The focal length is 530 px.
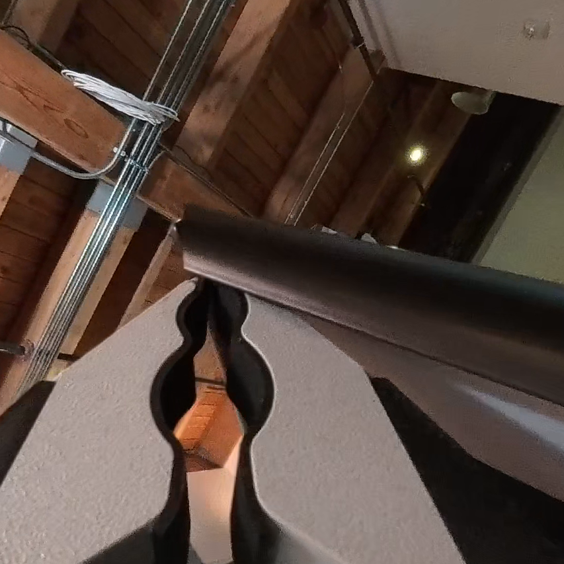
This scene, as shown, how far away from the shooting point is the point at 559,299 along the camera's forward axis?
8.3 centimetres

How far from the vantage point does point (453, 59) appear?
4.04 meters

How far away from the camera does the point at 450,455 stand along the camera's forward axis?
0.08 m

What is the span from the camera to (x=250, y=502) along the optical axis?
0.231 ft

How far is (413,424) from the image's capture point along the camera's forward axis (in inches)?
3.44
